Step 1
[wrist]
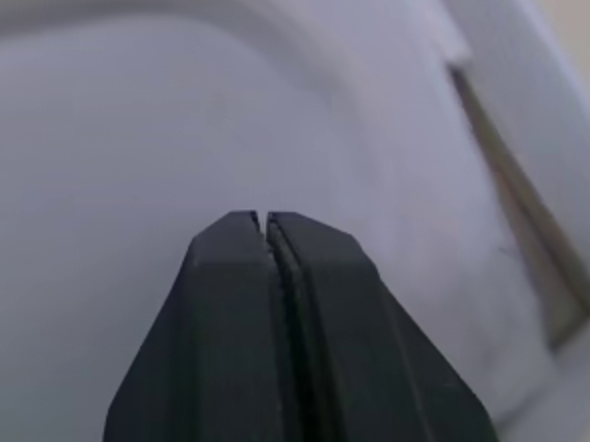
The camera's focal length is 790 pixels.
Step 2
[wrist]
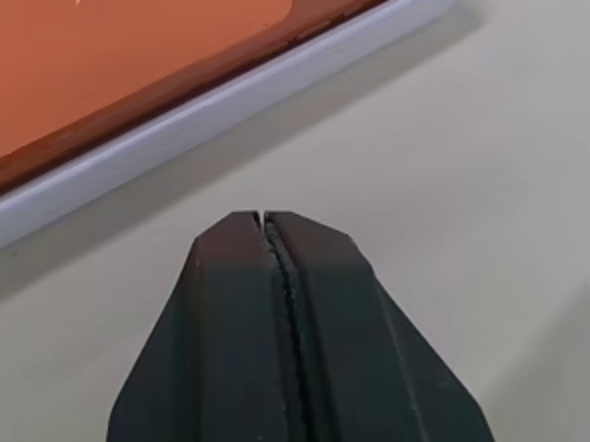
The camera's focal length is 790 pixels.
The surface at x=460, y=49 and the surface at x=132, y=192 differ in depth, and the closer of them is the surface at x=132, y=192.
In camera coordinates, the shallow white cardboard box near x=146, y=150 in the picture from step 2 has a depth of 0.184 m.
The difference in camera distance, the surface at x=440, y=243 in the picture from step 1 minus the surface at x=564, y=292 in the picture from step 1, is -0.022 m.
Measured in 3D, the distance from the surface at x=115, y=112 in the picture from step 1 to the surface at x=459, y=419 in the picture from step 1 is 0.058 m.
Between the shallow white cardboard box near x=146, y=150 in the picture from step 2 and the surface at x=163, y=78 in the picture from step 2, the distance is 0.017 m.
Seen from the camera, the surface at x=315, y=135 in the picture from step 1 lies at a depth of 0.117 m.
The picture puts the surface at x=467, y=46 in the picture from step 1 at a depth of 0.146 m.
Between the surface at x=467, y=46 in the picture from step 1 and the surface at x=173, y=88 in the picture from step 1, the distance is 0.063 m.
